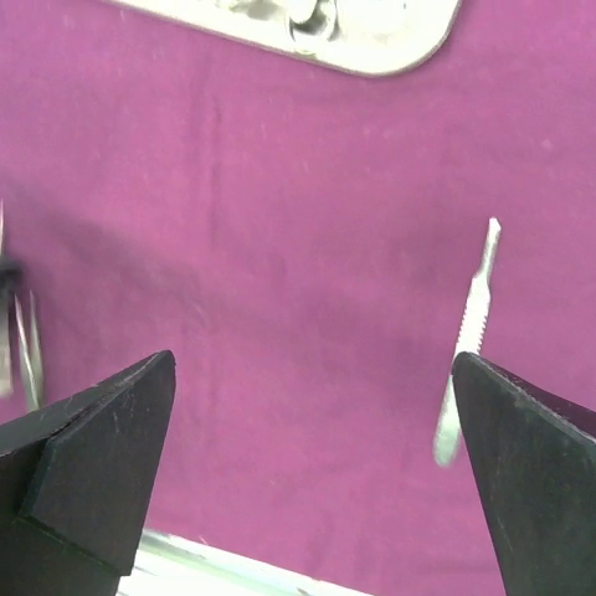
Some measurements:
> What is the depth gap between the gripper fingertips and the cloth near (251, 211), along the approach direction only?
roughly 129 millimeters
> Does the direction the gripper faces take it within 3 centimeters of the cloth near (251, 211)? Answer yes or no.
no
